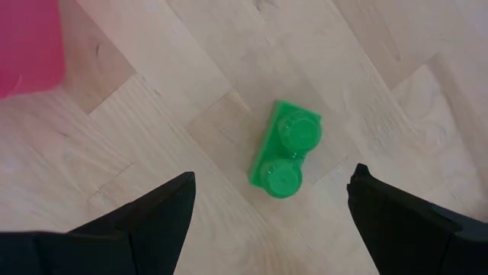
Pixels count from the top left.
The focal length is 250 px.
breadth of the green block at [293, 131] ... 0.030m
